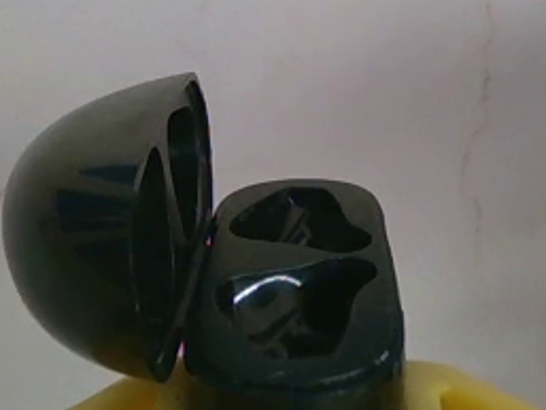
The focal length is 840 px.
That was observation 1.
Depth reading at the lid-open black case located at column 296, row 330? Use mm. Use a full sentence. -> The depth of the lid-open black case located at column 296, row 330 is 84 millimeters.
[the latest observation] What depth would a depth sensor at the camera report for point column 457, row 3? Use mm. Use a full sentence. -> The picture puts point column 457, row 3 at a depth of 352 millimeters.
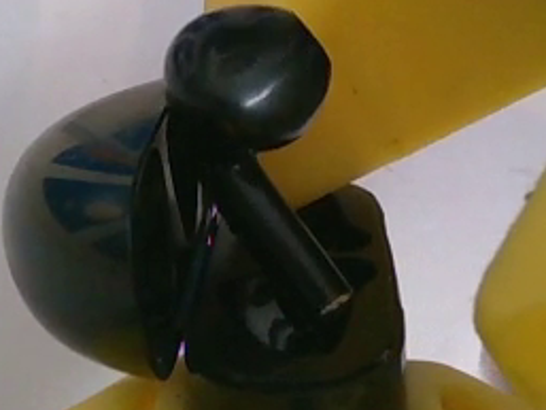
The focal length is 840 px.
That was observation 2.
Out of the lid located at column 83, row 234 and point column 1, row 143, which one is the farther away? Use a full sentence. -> Comparing point column 1, row 143 and the lid located at column 83, row 234, the more distant object is point column 1, row 143.
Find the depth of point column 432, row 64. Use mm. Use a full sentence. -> Along the camera's viewing axis, point column 432, row 64 is 108 millimeters out.
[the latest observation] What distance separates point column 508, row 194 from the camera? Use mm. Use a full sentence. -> The picture puts point column 508, row 194 at a depth of 380 millimeters.
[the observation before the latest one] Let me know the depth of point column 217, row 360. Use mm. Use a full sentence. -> Point column 217, row 360 has a depth from the camera of 75 millimeters.
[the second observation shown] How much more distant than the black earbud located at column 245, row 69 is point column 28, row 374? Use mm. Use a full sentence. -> Relative to the camera, point column 28, row 374 is deeper than the black earbud located at column 245, row 69 by 161 millimeters.
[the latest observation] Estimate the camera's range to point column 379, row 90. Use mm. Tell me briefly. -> The camera depth at point column 379, row 90 is 105 millimeters.
